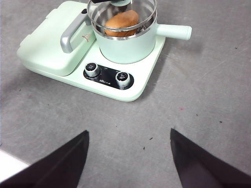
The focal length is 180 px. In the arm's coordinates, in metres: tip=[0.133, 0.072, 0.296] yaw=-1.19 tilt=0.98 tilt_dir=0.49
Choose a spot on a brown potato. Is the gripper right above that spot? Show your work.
Brown potato: pixel (122, 20)
Spot straight below the gripper: (150, 187)
Error right in the picture ≈ -0.036 m
Error up in the picture ≈ 0.330 m
Picture right, in the arm's axes = (cos(yaw), sin(yaw)) = (cos(-1.19), sin(-1.19)) = (0.372, -0.928)
Picture up, in the arm's axes = (-sin(yaw), cos(yaw)) = (0.928, 0.372)
Move = error right × picture right + error up × picture up = -0.036 × (0.372, -0.928) + 0.330 × (0.928, 0.372) = (0.293, 0.156) m
Goal = tip + move = (0.133, 0.072) + (0.293, 0.156) = (0.426, 0.228) m
Length of the move = √(0.293² + 0.156²) = 0.332 m
Lined up (within 0.02 m)? 0.332 ≥ 0.02, so no
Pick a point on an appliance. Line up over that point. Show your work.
Appliance: pixel (118, 88)
Spot straight below the gripper: (150, 187)
Error right in the picture ≈ -0.059 m
Error up in the picture ≈ 0.199 m
Picture right, in the arm's axes = (cos(yaw), sin(yaw)) = (cos(-1.19), sin(-1.19)) = (0.372, -0.928)
Picture up, in the arm's axes = (-sin(yaw), cos(yaw)) = (0.928, 0.372)
Move = error right × picture right + error up × picture up = -0.059 × (0.372, -0.928) + 0.199 × (0.928, 0.372) = (0.163, 0.129) m
Goal = tip + move = (0.133, 0.072) + (0.163, 0.129) = (0.296, 0.201) m
Length of the move = √(0.163² + 0.129²) = 0.208 m
Lined up to begin with (within 0.02 m)? 0.208 ≥ 0.02, so no
